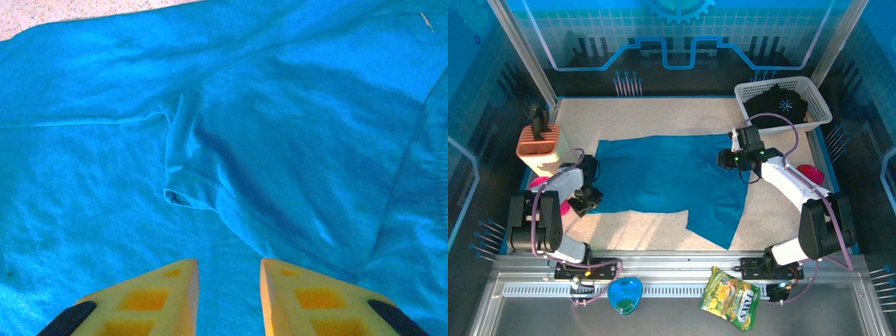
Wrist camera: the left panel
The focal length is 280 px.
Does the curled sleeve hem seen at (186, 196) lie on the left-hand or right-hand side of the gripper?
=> left
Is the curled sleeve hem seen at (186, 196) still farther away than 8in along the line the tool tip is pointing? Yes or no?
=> no
